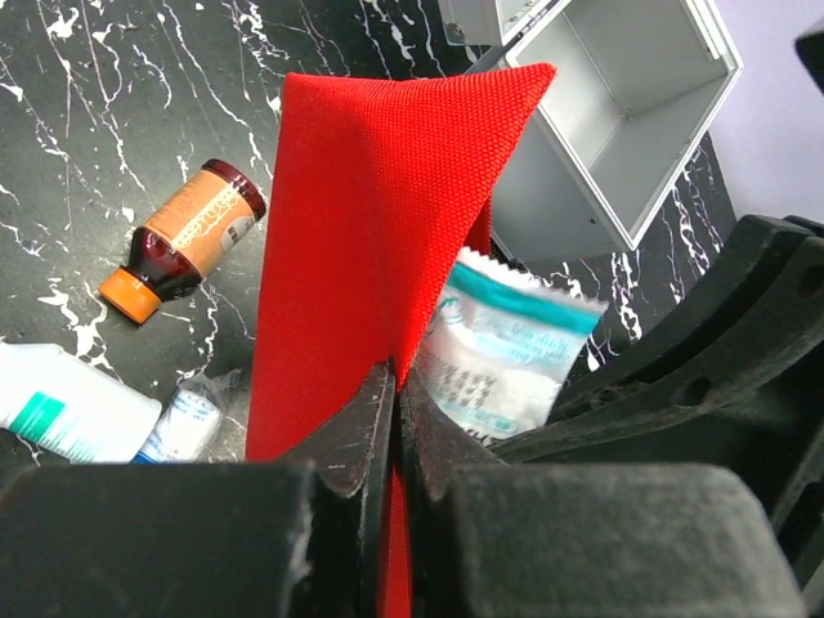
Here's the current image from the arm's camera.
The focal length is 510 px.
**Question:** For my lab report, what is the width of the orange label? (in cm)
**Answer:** 4.1 cm.

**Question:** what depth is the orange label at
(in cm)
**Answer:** 27.6 cm.

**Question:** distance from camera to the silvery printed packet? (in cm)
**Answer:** 13.5 cm.

